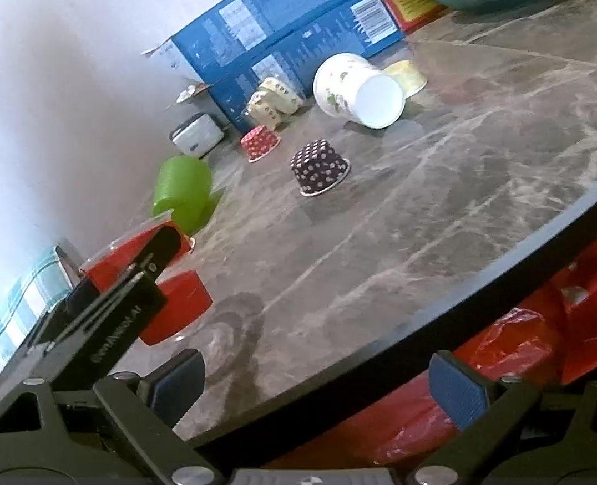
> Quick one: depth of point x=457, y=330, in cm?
18.1 centimetres
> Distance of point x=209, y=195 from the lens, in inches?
19.5 inches
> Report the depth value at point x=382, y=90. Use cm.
33.9 centimetres
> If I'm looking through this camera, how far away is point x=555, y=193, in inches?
7.2 inches
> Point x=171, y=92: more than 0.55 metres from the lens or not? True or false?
True
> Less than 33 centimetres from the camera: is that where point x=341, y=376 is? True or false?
True
